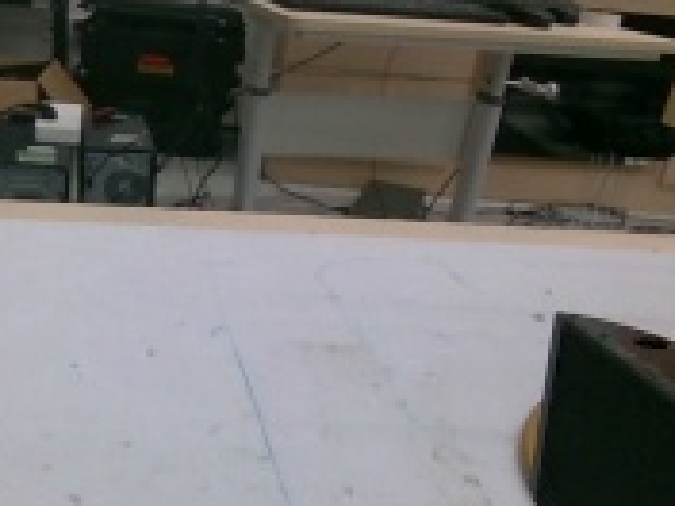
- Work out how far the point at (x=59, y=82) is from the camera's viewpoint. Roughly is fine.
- Roughly 2.5 m.
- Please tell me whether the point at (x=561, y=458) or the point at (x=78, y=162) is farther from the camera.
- The point at (x=78, y=162).
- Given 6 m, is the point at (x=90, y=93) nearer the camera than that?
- Yes.
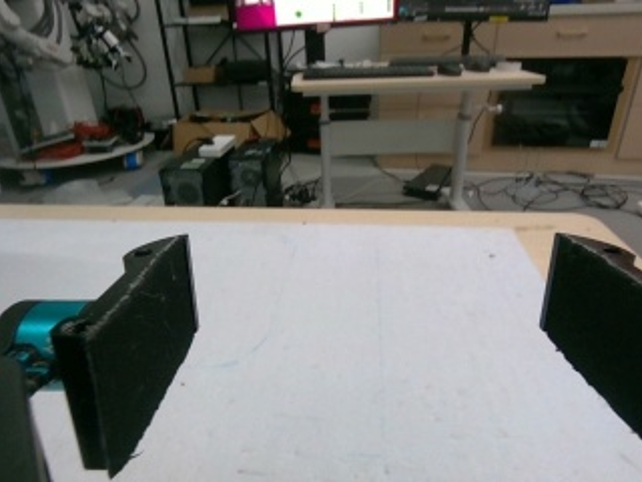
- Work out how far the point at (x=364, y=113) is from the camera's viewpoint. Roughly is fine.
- Roughly 2.6 m.
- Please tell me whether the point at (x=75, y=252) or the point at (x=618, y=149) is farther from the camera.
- The point at (x=618, y=149).
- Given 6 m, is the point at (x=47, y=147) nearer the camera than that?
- Yes.
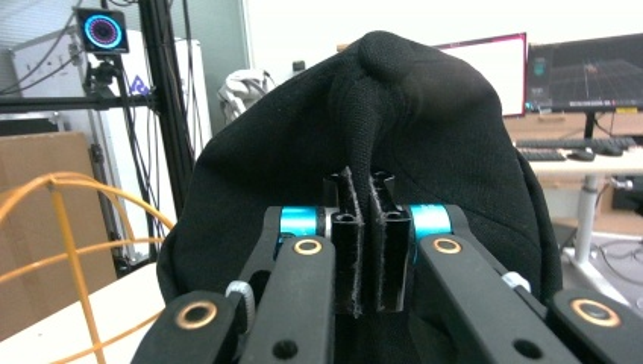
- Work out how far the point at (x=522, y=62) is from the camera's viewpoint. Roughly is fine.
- Roughly 1.5 m.
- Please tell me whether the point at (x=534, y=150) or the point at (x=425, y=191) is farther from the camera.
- The point at (x=534, y=150).
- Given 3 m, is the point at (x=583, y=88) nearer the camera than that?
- Yes.
